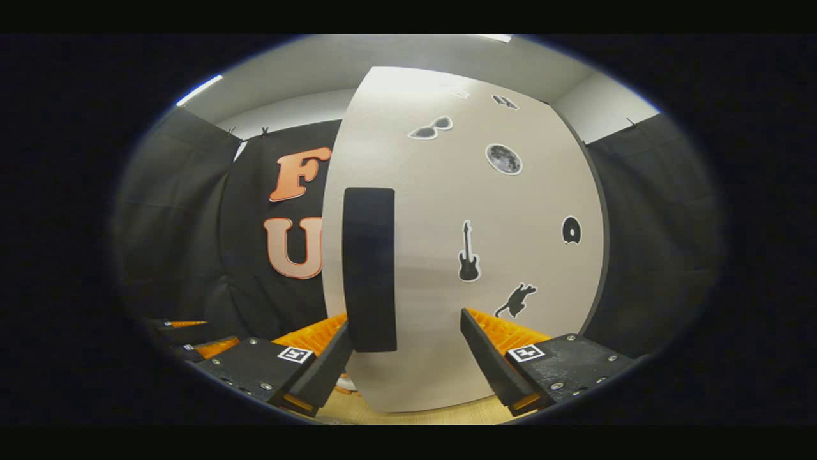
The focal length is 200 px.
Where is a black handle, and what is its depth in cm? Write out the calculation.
Position in the image: (369, 268)
Edge pixels: (342, 270), (394, 269)
Size in pixels = √((394 − 342)² + (270 − 269)²) = 52 px
True size ≈ 3.2 cm
Distance from the camera = focal length × true size / size in pixels = 200 × 3.2 / 52 = 12.3 cm
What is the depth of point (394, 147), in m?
0.168
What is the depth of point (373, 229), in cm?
12.4
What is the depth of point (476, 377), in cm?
14.6
